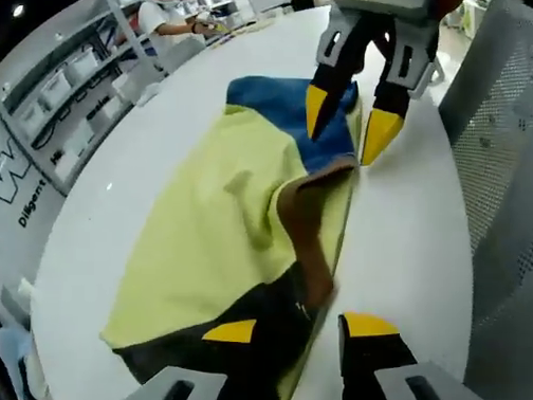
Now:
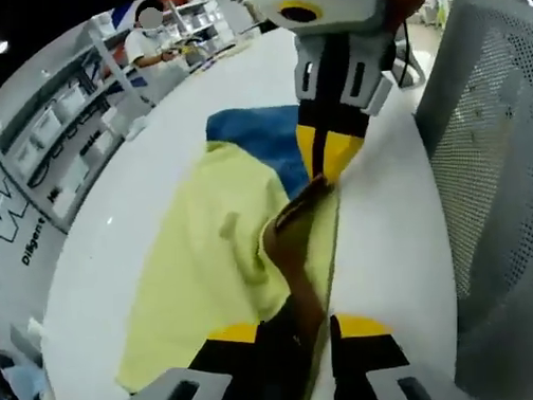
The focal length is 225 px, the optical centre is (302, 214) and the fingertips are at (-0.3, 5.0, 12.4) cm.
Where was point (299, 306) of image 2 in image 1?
[308, 275]
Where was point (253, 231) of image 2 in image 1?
[264, 193]
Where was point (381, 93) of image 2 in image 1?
[426, 78]
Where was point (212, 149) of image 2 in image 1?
[230, 112]
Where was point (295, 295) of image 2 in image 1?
[301, 263]
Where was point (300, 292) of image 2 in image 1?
[307, 262]
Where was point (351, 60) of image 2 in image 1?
[398, 43]
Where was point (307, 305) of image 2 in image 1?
[315, 275]
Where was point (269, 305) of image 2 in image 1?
[272, 268]
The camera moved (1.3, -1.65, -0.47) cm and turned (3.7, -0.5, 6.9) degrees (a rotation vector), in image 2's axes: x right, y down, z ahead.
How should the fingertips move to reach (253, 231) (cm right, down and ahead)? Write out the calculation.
Same point in image 1: (264, 193)
Lens distortion: small
Without the rotation = (264, 193) rotated by (-3.7, 0.5, -6.9) degrees = (265, 212)
Disparity in y = 212 - 231 = -19 px
Pixels from centre = 212 - 214 = -2 px
Depth = (focal length * move down - pixels from centre * move ahead) / disparity = (225 * (-1.65) - (-2) * (-0.47)) / (-19) = (-371.25 - 0.94) / (-19) = -372.19 / (-19) = 19.6 cm
Right of the camera = (x - centre x) * depth / focal length = (253 - 302) * 19.6 / 225 = -4.3 cm
Down from the camera = (y - centre y) * depth / focal length = (231 - 214) * 19.6 / 225 = 1.5 cm
From the fingertips = (right, down, depth) - fingertips = (-4.3, 1.5, 19.6) - (-0.3, 5.0, 12.4) = (-4.0, -3.5, 7.2) cm
Is that point where the fingertips would close? no
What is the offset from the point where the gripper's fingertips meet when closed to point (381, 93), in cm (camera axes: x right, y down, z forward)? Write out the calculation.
Same point in image 1: (426, 78)
Lens distortion: too large to triangulate
Depth by eye: about 13.5 cm
Right of the camera: about 5.5 cm
Down from the camera: about -8.5 cm
From the fingertips = (right, down, depth) - fingertips = (5.5, -8.5, 13.5) - (-0.3, 5.0, 12.4) = (5.8, -13.5, 1.1) cm
Is that point where the fingertips would close? no
